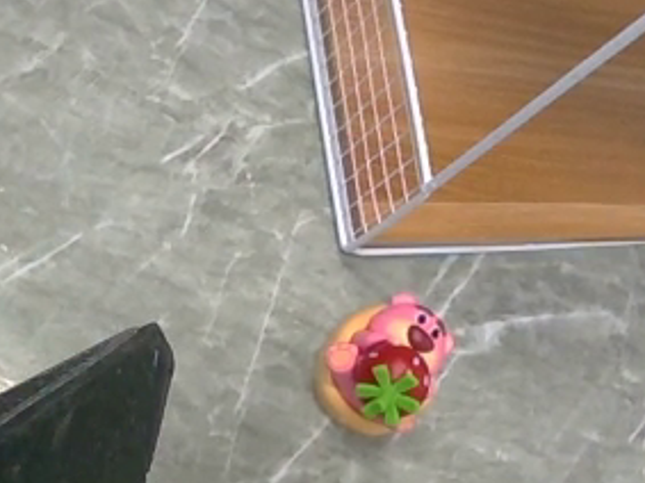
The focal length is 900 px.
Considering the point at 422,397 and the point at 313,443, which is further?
the point at 313,443

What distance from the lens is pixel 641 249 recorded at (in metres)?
0.506

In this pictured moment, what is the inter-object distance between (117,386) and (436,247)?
12.62 inches

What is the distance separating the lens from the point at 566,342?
0.461 meters

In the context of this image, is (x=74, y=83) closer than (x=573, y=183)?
Yes

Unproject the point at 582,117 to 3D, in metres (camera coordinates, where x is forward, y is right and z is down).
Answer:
(0.501, 0.150, -0.072)

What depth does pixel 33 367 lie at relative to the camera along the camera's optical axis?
35.9cm

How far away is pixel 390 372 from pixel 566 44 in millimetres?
258

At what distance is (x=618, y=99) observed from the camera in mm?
518

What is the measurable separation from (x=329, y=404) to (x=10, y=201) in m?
0.154

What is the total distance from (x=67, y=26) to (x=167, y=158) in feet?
0.236

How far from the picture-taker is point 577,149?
1.613 feet

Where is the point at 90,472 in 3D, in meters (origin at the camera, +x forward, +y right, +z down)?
(0.125, -0.031, 0.031)

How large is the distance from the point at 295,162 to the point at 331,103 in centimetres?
3.7

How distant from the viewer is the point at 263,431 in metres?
0.385

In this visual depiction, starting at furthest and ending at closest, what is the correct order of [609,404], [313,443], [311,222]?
[609,404] → [311,222] → [313,443]

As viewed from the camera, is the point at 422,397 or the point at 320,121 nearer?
the point at 422,397

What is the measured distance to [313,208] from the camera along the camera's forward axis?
42.8 centimetres

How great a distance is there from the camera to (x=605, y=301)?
0.482 meters

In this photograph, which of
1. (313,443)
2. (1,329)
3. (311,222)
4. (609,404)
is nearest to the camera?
(1,329)

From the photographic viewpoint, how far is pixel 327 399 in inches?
15.35

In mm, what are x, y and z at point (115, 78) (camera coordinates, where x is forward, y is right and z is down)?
(410, -90, -72)

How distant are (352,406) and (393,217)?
0.271 ft
